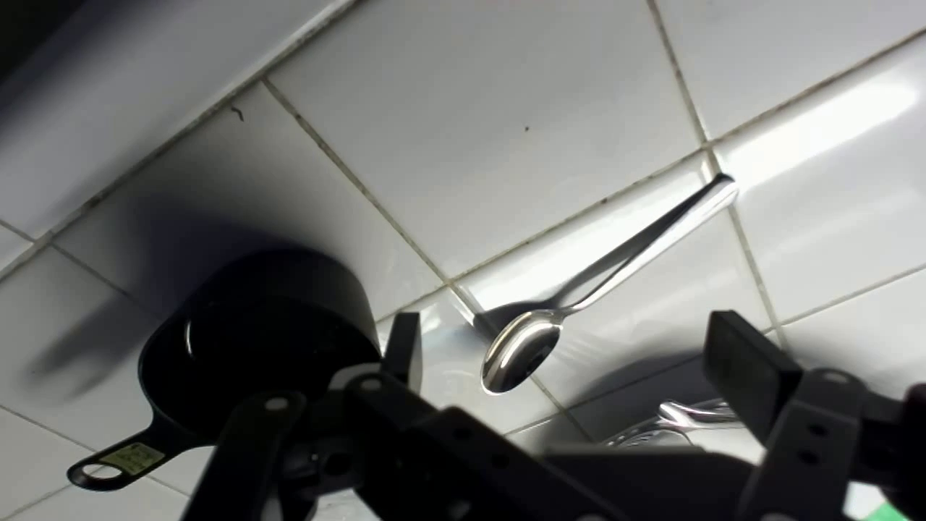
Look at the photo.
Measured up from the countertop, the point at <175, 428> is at 3.8 centimetres.
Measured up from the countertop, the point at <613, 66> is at 0.0 centimetres.
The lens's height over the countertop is 16.4 centimetres.
